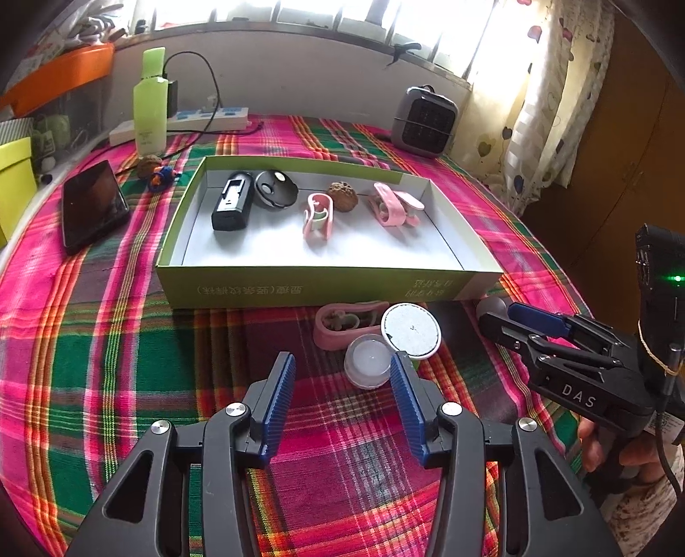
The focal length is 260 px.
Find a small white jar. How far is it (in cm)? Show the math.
Pixel: (370, 360)
Edges: (364, 389), (371, 334)
Span in the image = √((371 - 364)² + (389 - 334)²) = 55 px
Actual span ≈ 2.9 cm
Depth = focal length × actual span / span in the image = 260 × 2.9 / 55 = 13.7 cm
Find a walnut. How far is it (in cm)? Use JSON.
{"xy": [343, 195], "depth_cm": 22.2}
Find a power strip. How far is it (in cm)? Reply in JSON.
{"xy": [189, 124], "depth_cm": 30.2}
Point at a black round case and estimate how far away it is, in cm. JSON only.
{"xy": [276, 193], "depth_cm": 20.9}
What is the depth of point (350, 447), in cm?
11.5
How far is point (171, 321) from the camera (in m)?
0.132
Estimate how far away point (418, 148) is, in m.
0.433
